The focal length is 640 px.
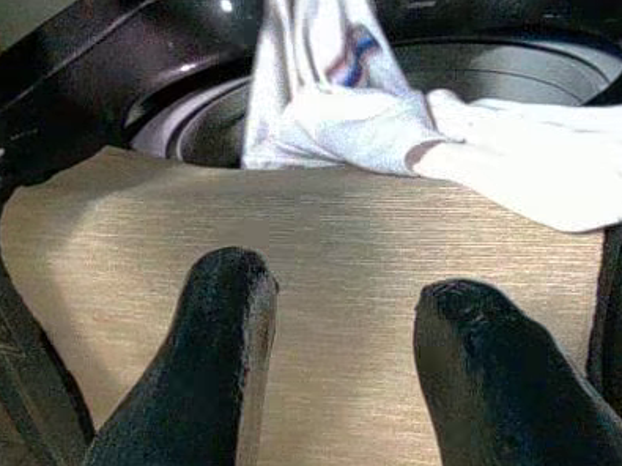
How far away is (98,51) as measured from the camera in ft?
2.107

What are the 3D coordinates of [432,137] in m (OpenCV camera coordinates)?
(0.062, -0.048, 0.327)

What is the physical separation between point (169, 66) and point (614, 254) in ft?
1.792

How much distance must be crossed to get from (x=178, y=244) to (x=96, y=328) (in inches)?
3.57

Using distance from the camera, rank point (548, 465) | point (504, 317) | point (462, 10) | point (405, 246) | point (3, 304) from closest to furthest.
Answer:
1. point (548, 465)
2. point (504, 317)
3. point (405, 246)
4. point (3, 304)
5. point (462, 10)

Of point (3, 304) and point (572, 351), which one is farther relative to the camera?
point (3, 304)

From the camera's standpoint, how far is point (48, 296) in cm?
40.4

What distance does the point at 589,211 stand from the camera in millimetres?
289

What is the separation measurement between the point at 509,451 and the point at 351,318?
27.8 cm

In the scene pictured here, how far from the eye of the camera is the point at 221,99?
0.717 meters

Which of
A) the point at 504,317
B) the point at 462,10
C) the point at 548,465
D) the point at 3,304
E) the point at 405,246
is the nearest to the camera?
the point at 548,465

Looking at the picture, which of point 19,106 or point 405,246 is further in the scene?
point 19,106

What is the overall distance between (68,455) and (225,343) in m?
0.554

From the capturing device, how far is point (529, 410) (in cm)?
6.9

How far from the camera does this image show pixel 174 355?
7.1 centimetres

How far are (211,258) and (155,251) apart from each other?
28.3cm

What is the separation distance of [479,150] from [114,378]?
27.8 centimetres

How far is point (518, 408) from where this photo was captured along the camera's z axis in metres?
0.069

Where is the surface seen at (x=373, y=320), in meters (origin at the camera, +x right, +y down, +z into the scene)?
(0.033, 0.046, 0.339)

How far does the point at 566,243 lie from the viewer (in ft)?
0.996

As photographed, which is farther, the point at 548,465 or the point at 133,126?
the point at 133,126

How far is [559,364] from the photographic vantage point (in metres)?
0.079

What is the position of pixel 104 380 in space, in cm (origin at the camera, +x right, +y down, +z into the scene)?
(-14.1, 10.1, 43.1)
